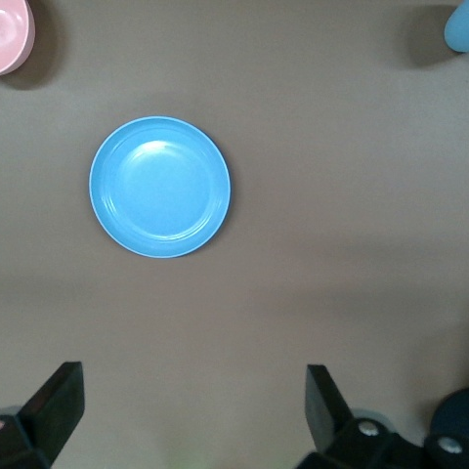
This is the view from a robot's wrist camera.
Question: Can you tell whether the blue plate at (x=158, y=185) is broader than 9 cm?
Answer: Yes.

